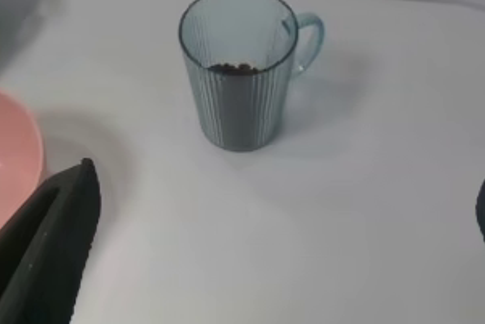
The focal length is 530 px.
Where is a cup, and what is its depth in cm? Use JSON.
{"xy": [240, 26], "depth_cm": 40.9}
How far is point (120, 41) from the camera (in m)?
0.511
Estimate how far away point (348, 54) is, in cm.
50.5
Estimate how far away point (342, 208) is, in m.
0.432
